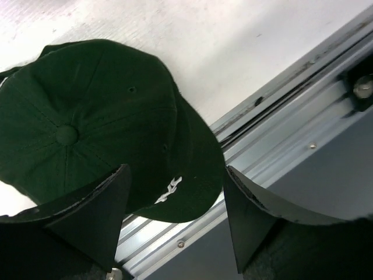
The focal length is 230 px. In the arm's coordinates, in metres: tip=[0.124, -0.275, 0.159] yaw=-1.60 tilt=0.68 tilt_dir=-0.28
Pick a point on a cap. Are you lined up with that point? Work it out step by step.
Cap: at (87, 128)
Spot straight below the gripper: (169, 150)
Offset right in the image ≈ -0.061 m
Offset up in the image ≈ 0.023 m
Image right, in the arm's axes = (cos(yaw), sin(yaw)) = (cos(-1.60), sin(-1.60)) = (-0.029, -1.000)
Image up, in the arm's axes = (-sin(yaw), cos(yaw)) = (1.000, -0.029)
Move = offset right × image right + offset up × image up = -0.061 × (-0.029, -1.000) + 0.023 × (1.000, -0.029) = (0.025, 0.060) m
Goal = tip + move = (0.124, -0.275) + (0.025, 0.060) = (0.149, -0.215) m
Length of the move = √(0.025² + 0.060²) = 0.065 m
Lined up (within 0.02 m)? 0.065 ≥ 0.02, so no
